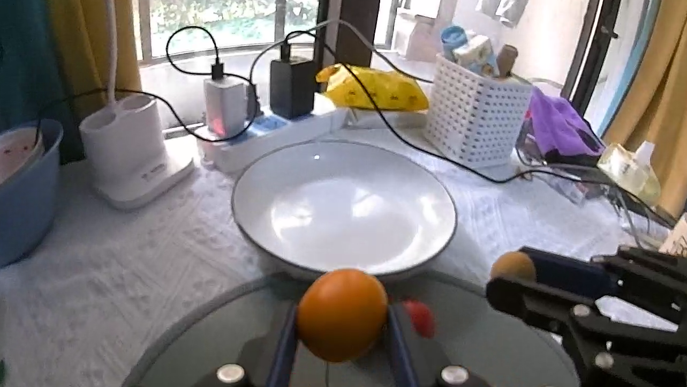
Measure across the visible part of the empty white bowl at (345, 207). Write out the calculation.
Actual size ~ 17.3 cm
Edge pixels: (232, 199), (456, 215)
Size in pixels = sqrt((456 - 232)**2 + (215 - 199)**2) = 225 px
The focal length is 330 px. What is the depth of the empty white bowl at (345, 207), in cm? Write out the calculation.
Depth = focal length * actual size / size in pixels = 330 * 17.3 / 225 = 25.4 cm
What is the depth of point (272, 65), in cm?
32.9
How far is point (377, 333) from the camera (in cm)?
11.3
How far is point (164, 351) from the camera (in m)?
0.169
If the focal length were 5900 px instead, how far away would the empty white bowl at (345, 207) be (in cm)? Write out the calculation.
Depth = focal length * actual size / size in pixels = 5900 * 17.3 / 225 = 453.6 cm
